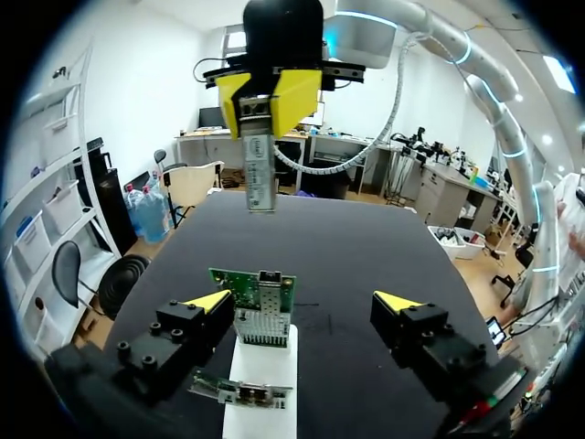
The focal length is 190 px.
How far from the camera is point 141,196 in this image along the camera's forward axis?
1225 mm

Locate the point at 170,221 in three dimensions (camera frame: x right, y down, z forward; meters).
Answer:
(-1.238, -0.018, 1.517)

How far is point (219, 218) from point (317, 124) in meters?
2.35

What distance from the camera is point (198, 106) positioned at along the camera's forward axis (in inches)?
93.88

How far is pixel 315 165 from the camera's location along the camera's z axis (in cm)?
232.2

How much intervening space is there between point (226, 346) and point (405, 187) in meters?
2.44

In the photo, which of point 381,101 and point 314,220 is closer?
point 314,220

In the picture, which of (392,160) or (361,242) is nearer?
(361,242)

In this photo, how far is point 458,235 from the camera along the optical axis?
149.4cm

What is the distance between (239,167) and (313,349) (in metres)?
3.06

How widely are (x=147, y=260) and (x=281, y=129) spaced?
0.79m

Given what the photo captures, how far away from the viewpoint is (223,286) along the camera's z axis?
137 mm

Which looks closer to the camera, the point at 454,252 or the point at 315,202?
the point at 315,202

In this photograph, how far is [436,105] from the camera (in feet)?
6.64

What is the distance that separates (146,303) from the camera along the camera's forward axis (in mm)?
221

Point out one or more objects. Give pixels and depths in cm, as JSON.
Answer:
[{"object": "upright green circuit board", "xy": [251, 286], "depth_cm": 14.0}, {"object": "metal network port", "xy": [270, 294], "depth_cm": 13.4}, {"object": "dark table", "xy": [347, 248], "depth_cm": 40.1}, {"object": "optical module", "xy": [260, 178], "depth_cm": 8.8}, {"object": "white stand", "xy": [266, 361], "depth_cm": 19.0}]

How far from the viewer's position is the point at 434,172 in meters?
1.51

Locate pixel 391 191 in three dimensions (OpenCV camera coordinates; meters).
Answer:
(1.266, -0.450, 2.465)
